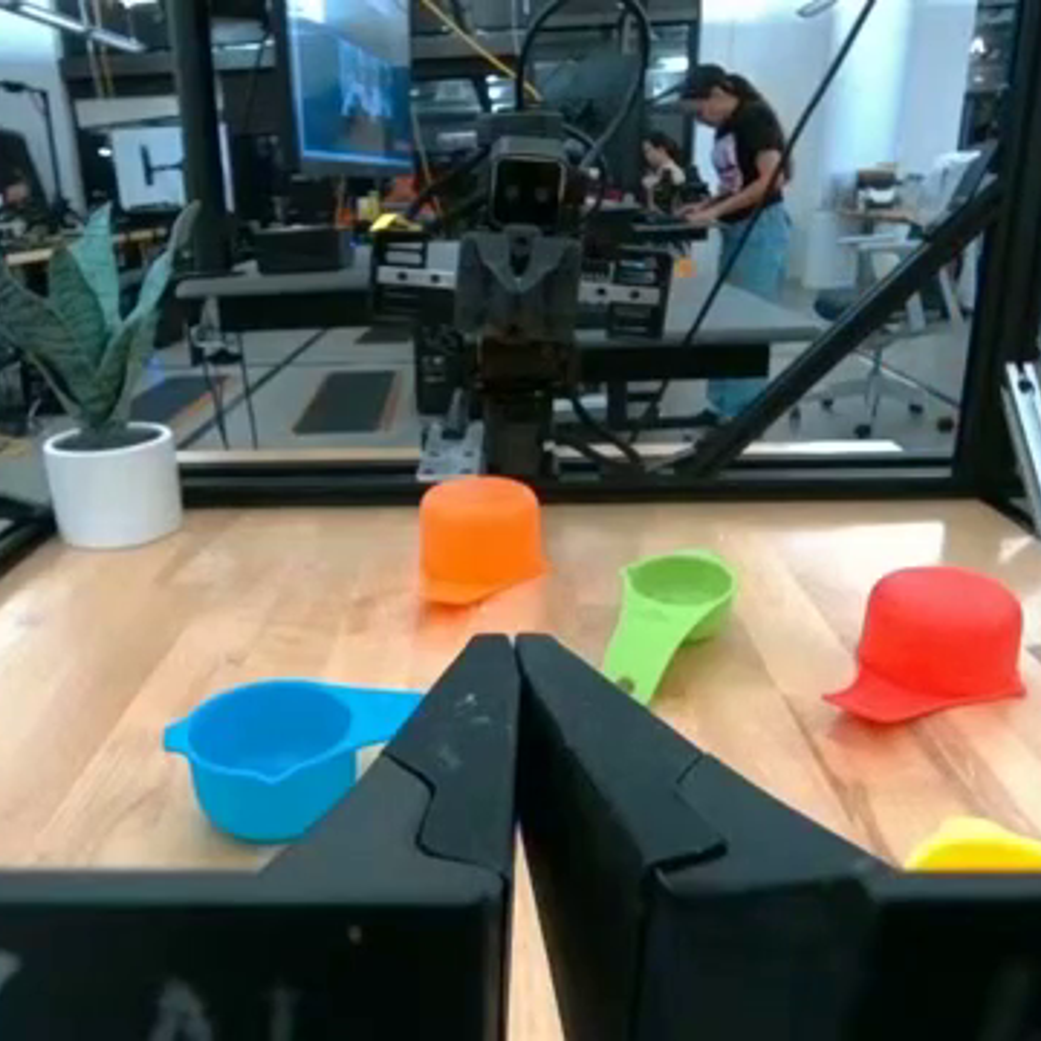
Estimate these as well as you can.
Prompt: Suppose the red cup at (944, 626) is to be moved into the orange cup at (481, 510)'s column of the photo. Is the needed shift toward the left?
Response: yes

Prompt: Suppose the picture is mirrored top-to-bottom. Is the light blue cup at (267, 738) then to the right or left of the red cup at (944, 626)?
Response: left

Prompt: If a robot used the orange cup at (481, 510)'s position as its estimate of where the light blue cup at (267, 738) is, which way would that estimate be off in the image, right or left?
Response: right

